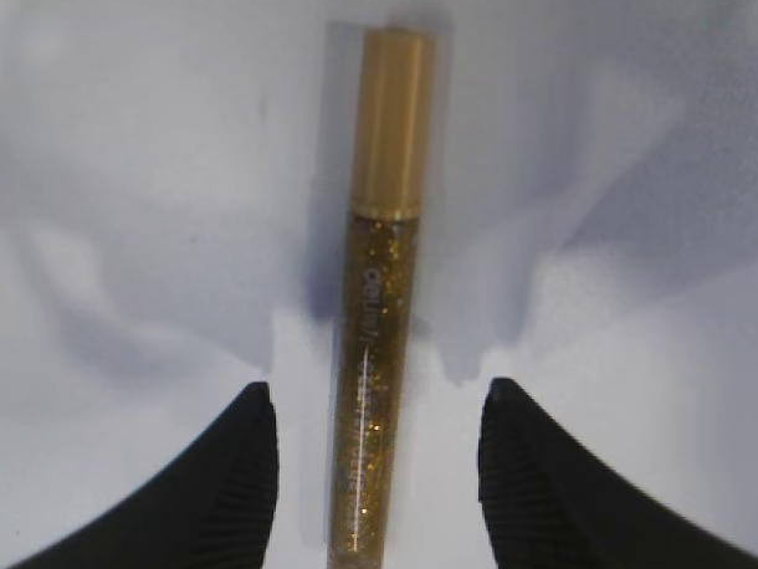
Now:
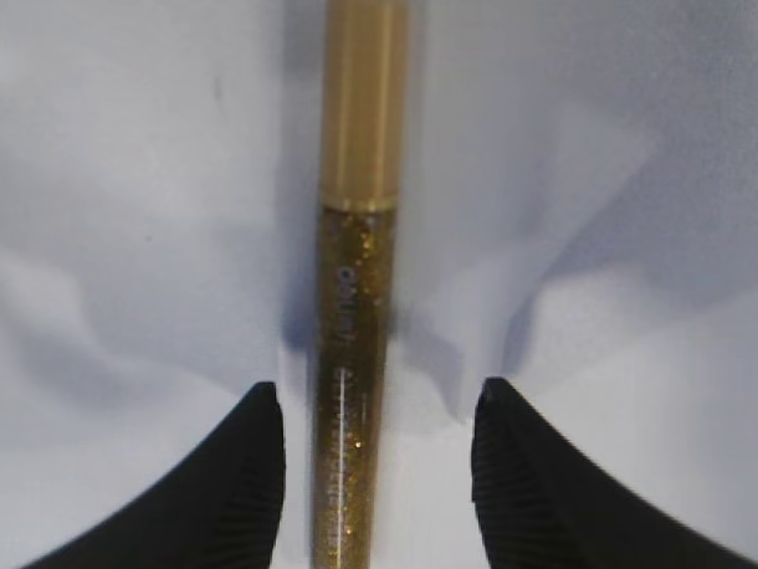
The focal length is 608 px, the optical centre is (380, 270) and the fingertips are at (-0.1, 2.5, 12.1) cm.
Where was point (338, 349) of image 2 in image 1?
[363, 343]
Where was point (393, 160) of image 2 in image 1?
[418, 175]
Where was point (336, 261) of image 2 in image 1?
[363, 263]
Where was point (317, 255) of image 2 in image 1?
[346, 256]
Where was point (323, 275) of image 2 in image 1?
[351, 275]
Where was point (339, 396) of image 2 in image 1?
[362, 387]
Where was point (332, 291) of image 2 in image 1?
[359, 290]
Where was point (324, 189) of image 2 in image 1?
[355, 199]
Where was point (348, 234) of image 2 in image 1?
[376, 239]
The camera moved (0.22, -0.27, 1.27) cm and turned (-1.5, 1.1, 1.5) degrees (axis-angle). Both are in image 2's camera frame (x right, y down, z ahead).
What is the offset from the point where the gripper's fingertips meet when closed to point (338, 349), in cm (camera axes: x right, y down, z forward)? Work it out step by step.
Same point in image 1: (363, 343)
Lens distortion: small
With the camera's turn undone = (363, 343) rotated by (1.5, -1.1, -1.5) degrees = (353, 328)
Parallax in y = 328 − 349 = -21 px
Pixels from centre = 328 − 270 = 58 px
Depth = (focal length × move down − pixels from centre × move ahead) / parallax = (608 × (-0.27) − 58 × 1.27) / (-21) = (-164.16 − 73.66) / (-21) = -237.82 / (-21) = 11.3 cm
Right of the camera = (x − centre x) × depth / focal length = (338 − 380) × 11.3 / 608 = -0.8 cm
Down from the camera = (y − centre y) × depth / focal length = (349 − 270) × 11.3 / 608 = 1.5 cm
From the fingertips = (right, down, depth) − fingertips = (-0.8, 1.5, 11.3) − (-0.1, 2.5, 12.1) = (-0.7, -1.0, -0.8) cm
Is that point where the fingertips would close? maybe
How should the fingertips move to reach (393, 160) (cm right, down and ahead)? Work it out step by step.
Same point in image 1: (418, 175)
Lens distortion: small
With the camera's turn undone = (418, 175) rotated by (1.5, -1.1, -1.5) degrees = (404, 158)
Parallax in x = 404 − 393 = 11 px
Pixels from centre = 404 − 380 = 24 px
Depth = (focal length × move right − pixels from centre × move ahead) / parallax = (608 × 0.22 − 24 × 1.27) / 11 = (133.76 − 30.48) / 11 = 103.28 / 11 = 9.4 cm
Right of the camera = (x − centre x) × depth / focal length = (393 − 380) × 9.4 / 608 = 0.2 cm
Down from the camera = (y − centre y) × depth / focal length = (160 − 270) × 9.4 / 608 = -1.7 cm
From the fingertips = (right, down, depth) − fingertips = (0.2, -1.7, 9.4) − (-0.1, 2.5, 12.1) = (0.3, -4.2, -2.7) cm
Is that point where the fingertips would close? no
